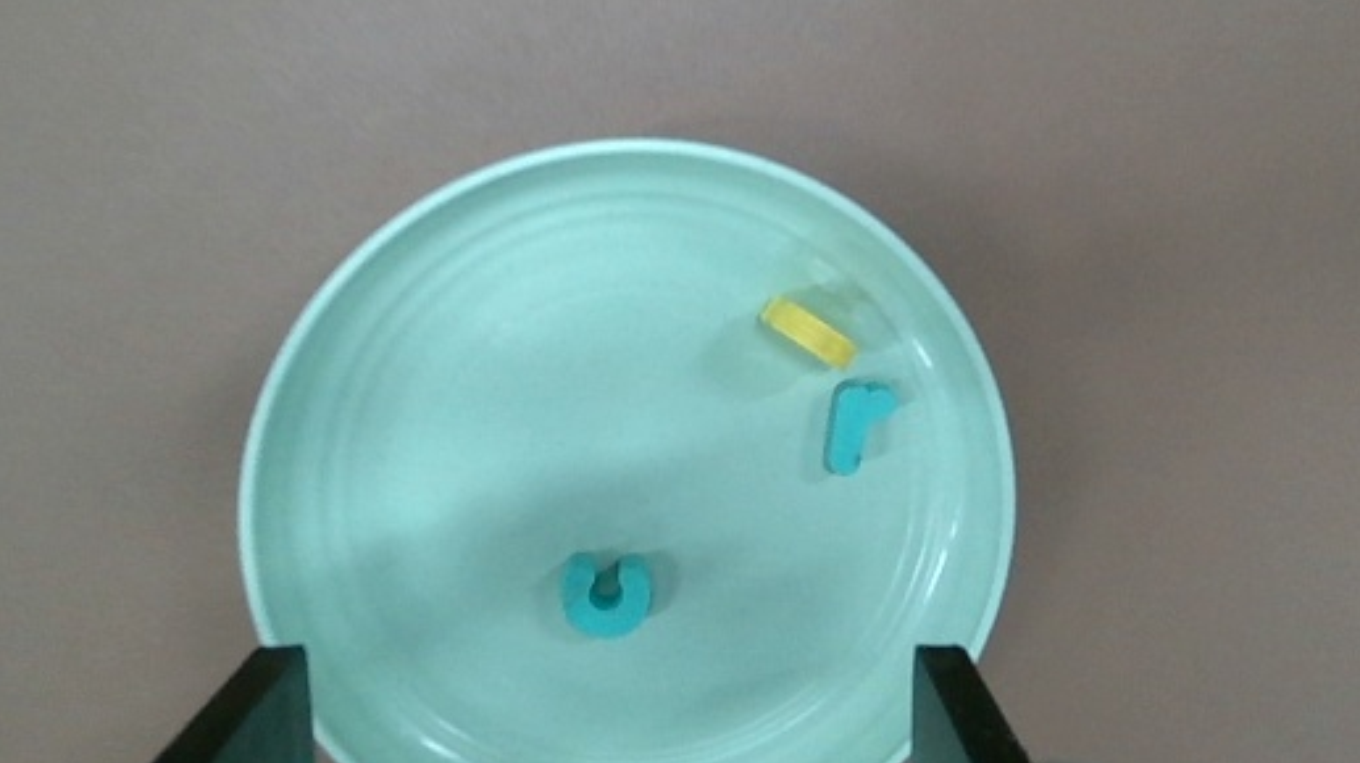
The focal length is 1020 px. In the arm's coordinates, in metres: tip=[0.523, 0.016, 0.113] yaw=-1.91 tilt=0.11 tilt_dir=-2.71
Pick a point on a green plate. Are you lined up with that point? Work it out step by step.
Green plate: pixel (540, 377)
Spot straight below the gripper: (609, 441)
Error right in the picture: about -0.017 m
Error up in the picture: about 0.019 m
Picture right, in the arm's axes = (cos(yaw), sin(yaw)) = (cos(-1.91), sin(-1.91)) = (-0.333, -0.943)
Picture up, in the arm's axes = (-sin(yaw), cos(yaw)) = (0.943, -0.333)
Move = error right * picture right + error up * picture up = -0.017 * (-0.333, -0.943) + 0.019 * (0.943, -0.333) = (0.024, 0.010) m
Target = tip + move = (0.523, 0.016) + (0.024, 0.010) = (0.547, 0.026) m
Length of the move = sqrt(0.024^2 + 0.010^2) = 0.026 m
Lined up (within 0.02 m)? 0.026 >= 0.02, so no
